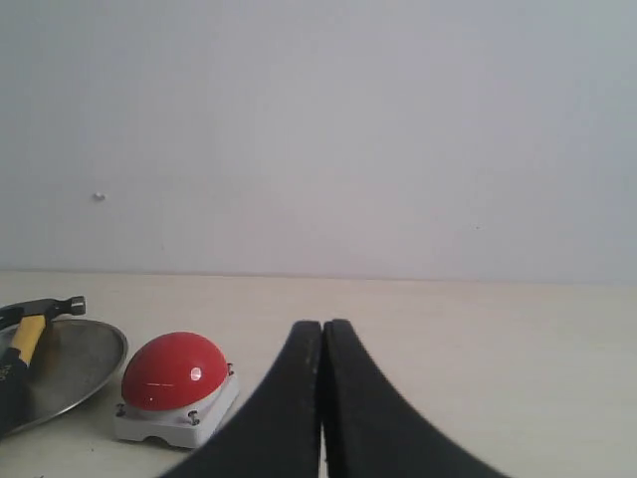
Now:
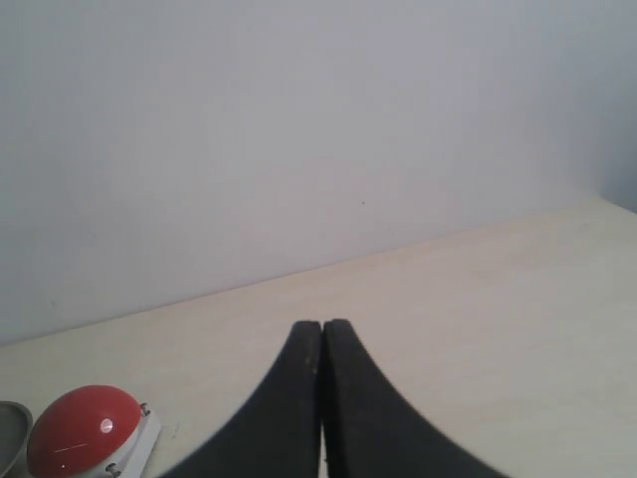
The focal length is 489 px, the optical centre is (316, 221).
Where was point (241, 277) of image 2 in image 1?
[335, 269]
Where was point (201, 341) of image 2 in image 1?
[287, 319]
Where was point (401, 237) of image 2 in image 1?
[509, 272]
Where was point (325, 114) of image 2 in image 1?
[464, 128]
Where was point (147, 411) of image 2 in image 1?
[231, 372]
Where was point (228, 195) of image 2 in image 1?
[344, 187]
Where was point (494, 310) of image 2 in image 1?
[601, 376]
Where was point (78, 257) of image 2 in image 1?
[194, 211]
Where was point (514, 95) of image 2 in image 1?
out of view
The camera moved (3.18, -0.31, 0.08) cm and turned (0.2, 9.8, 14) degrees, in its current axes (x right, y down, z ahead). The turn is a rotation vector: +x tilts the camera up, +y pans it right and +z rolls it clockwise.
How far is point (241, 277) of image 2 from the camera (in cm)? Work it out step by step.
Same point in image 1: (335, 269)
Lens distortion: small
Without the rotation = (335, 269) rotated by (-0.2, -9.8, -14) degrees = (263, 275)
Shift in x = 263 - 241 = 22 px
Pixels from centre = 263 - 316 = -53 px
Depth = (focal length * move right - pixels from centre * move ahead) / shift = (489 * 3.18 - (-53) * 0.08) / 22 = (1555.02 - (-4.24)) / 22 = 1559.26 / 22 = 70.9 cm
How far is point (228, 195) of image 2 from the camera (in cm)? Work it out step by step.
Same point in image 1: (344, 187)
Lens distortion: small
Without the rotation = (344, 187) rotated by (-0.2, -9.8, -14) degrees = (252, 193)
Shift in x = 252 - 228 = 24 px
Pixels from centre = 252 - 316 = -64 px
Depth = (focal length * move right - pixels from centre * move ahead) / shift = (489 * 3.18 - (-64) * 0.08) / 24 = (1555.02 - (-5.12)) / 24 = 1560.14 / 24 = 65.0 cm
